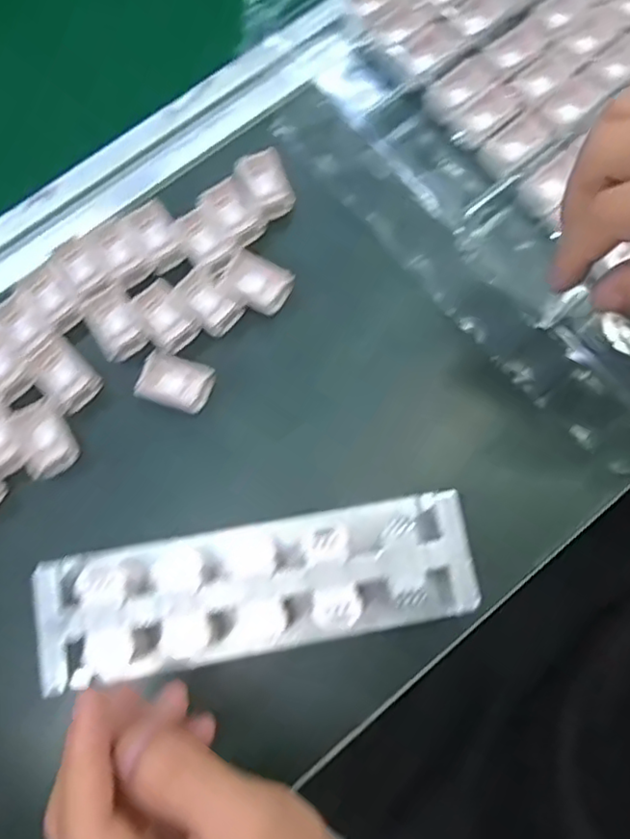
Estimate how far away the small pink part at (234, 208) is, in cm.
35.5
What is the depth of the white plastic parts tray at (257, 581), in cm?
29.2
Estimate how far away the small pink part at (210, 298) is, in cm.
34.7
